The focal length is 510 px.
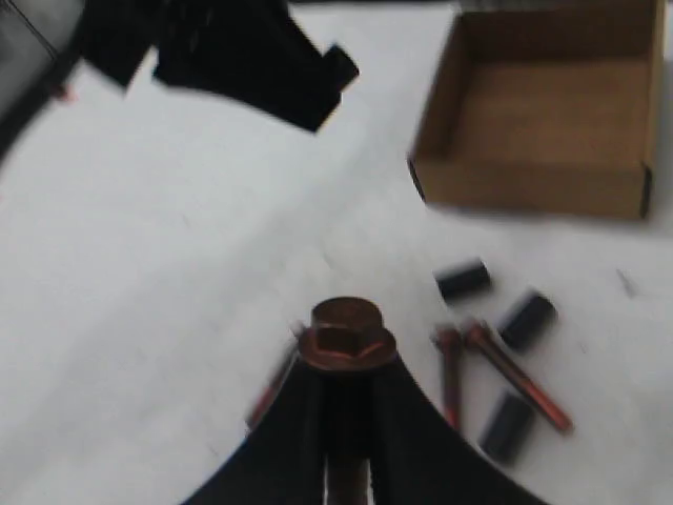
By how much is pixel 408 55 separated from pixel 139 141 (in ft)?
1.03

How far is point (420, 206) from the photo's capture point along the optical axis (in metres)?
0.40

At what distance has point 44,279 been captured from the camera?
0.51 metres

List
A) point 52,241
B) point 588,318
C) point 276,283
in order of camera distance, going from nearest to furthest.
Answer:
1. point 588,318
2. point 276,283
3. point 52,241

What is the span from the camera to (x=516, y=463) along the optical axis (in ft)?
0.92

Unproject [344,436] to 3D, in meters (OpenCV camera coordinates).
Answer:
(0.000, 0.040, 0.099)

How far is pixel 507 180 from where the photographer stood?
1.140ft

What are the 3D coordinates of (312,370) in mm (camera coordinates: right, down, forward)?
(-6, 27, 100)

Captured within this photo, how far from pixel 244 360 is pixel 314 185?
15.9cm

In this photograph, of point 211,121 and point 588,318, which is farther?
point 211,121

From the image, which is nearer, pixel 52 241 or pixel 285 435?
pixel 285 435

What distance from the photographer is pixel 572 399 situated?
290 millimetres

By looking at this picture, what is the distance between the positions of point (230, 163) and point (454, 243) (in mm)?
246

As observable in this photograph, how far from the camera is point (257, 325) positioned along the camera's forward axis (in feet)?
1.28

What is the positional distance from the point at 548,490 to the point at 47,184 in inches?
23.01

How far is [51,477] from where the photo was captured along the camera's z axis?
15.08 inches

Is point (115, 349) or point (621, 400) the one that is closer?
point (621, 400)

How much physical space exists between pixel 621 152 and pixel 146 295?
39.3cm

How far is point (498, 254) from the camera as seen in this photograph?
353mm

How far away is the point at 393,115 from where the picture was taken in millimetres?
462

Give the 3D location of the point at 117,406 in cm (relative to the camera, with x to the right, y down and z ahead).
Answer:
(-17.5, 13.6, 39.7)

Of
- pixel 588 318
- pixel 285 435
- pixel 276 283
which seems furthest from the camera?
pixel 276 283

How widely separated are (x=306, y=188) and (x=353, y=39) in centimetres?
19.5
